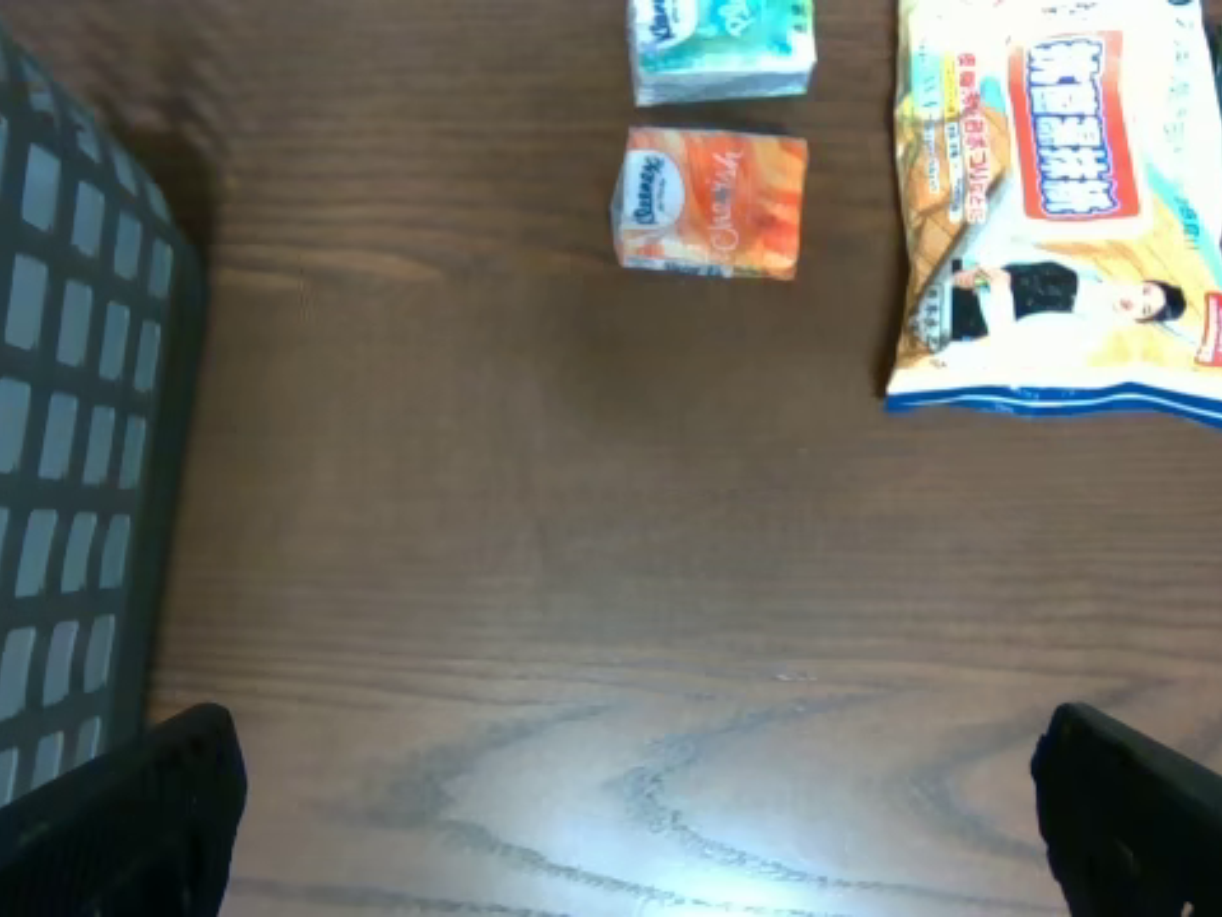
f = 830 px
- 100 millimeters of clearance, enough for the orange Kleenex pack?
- Yes.
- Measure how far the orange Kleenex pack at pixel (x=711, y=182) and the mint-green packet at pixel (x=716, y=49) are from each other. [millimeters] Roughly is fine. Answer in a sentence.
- The distance separating the orange Kleenex pack at pixel (x=711, y=182) and the mint-green packet at pixel (x=716, y=49) is roughly 55 millimeters.
